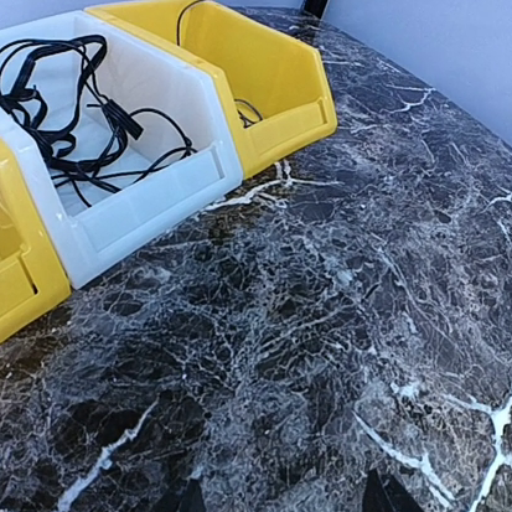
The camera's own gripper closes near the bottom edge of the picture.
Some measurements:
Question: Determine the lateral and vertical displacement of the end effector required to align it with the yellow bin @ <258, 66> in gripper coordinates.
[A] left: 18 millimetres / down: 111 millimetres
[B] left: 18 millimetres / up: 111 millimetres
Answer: B

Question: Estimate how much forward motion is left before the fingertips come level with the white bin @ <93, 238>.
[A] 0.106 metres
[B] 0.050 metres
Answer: A

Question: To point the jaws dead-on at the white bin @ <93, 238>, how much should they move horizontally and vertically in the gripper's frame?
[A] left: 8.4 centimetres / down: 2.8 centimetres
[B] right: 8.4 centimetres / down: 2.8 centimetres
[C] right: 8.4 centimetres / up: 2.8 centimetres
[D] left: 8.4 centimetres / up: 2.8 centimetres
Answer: D

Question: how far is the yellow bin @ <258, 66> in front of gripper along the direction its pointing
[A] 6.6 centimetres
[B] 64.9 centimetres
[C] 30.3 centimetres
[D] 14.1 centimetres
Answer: C

